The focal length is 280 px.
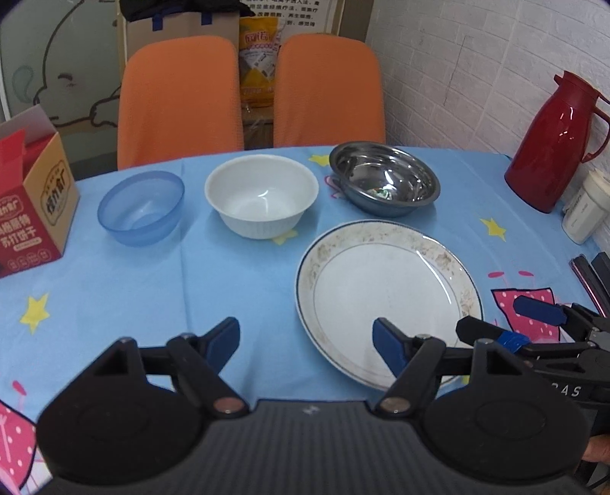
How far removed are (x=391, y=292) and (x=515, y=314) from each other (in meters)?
0.162

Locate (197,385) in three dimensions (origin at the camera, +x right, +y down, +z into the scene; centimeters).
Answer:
(-3.1, 3.5, 6.5)

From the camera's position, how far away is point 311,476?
0.040m

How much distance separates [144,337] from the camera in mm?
198

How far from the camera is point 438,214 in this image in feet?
1.176

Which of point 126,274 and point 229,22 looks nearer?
point 126,274

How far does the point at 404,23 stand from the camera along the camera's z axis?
0.766 m

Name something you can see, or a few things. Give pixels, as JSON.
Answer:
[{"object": "red jug", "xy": [553, 141]}, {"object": "red box", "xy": [31, 213]}]

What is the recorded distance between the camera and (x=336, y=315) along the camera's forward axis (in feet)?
0.778

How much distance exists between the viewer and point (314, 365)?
208 mm

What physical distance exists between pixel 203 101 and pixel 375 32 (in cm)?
85.1

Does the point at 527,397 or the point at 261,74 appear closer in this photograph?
the point at 527,397

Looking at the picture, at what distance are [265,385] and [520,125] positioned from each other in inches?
29.66

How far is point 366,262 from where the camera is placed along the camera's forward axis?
27.5cm

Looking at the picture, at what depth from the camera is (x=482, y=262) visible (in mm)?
310

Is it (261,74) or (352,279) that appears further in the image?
(261,74)

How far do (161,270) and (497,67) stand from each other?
84.6 centimetres

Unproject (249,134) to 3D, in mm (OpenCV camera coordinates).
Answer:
(-242, -443, 968)
